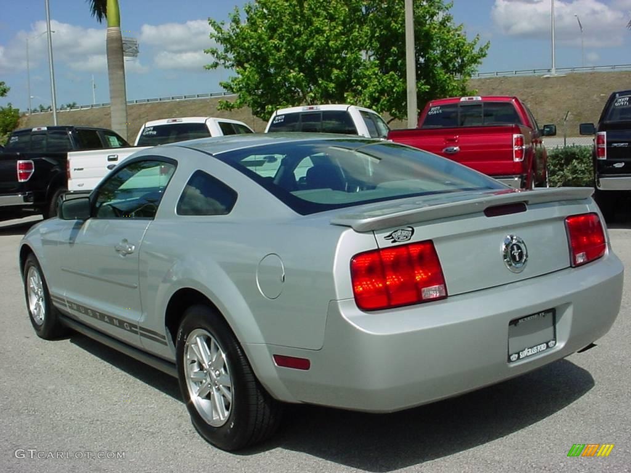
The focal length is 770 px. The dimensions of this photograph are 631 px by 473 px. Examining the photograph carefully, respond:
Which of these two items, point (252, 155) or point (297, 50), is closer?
point (252, 155)

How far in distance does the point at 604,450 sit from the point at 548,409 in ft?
1.92

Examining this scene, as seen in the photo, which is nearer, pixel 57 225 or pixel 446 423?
pixel 446 423

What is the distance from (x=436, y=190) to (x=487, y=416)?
128 centimetres

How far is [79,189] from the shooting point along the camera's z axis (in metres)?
13.1

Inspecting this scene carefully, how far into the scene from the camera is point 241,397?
3.74 metres

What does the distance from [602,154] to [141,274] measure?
331 inches

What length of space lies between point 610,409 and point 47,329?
4.44 m

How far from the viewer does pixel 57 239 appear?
229 inches

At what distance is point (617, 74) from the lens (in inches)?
3027

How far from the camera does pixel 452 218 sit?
3543 mm

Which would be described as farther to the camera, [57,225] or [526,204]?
[57,225]

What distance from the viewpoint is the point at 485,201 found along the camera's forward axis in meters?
3.62

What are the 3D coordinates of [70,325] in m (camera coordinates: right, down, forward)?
(-1.89, 0.69, 5.89)

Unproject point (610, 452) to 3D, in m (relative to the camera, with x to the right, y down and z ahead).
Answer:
(1.41, 1.03, 3.66)

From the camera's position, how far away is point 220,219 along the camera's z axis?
13.4 feet

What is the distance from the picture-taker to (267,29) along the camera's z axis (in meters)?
23.6

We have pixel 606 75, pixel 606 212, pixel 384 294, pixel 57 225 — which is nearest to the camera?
pixel 384 294

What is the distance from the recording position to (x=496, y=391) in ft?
15.2

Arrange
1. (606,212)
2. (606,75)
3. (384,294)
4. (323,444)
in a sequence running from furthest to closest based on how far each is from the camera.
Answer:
(606,75) → (606,212) → (323,444) → (384,294)

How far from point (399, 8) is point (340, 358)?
22.6 metres

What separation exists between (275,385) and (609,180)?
863 cm

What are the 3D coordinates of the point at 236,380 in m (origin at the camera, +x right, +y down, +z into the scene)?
(-0.39, 0.71, 3.76)
